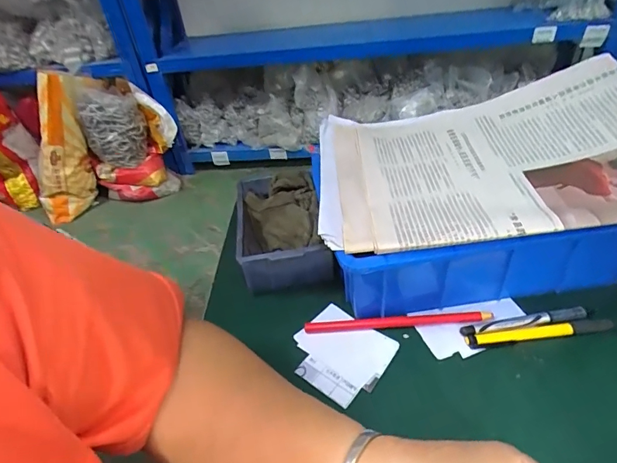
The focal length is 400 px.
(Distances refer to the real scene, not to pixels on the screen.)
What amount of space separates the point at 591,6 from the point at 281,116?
1.48 metres

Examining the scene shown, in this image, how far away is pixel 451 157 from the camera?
1.298 feet

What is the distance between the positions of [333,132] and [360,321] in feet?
0.70

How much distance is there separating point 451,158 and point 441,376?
20.4 cm

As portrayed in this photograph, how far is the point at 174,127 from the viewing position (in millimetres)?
2681

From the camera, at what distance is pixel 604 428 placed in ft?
0.98

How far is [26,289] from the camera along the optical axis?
0.549 ft

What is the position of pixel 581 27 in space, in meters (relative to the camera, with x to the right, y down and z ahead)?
(0.952, -0.711, 1.401)

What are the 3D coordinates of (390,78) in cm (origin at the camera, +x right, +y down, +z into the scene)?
(36.3, -68.0, 178.5)

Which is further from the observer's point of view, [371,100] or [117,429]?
[371,100]

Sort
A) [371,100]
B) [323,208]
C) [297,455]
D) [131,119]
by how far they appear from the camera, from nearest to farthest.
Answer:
[297,455], [323,208], [371,100], [131,119]

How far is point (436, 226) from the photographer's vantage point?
32.0 cm

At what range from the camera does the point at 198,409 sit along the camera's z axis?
0.25 metres

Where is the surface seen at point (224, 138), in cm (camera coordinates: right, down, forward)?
(-56.1, -61.9, 266.5)

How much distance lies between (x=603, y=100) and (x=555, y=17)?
1351mm

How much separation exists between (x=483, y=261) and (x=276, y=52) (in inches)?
98.33

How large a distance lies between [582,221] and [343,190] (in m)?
0.19

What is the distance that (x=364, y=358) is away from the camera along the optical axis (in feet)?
1.14

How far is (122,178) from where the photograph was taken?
2314 millimetres

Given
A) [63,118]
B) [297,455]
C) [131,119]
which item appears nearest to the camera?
[297,455]

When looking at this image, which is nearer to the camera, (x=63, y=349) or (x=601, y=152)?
(x=63, y=349)

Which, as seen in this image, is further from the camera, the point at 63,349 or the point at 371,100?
the point at 371,100

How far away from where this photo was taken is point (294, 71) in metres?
2.14
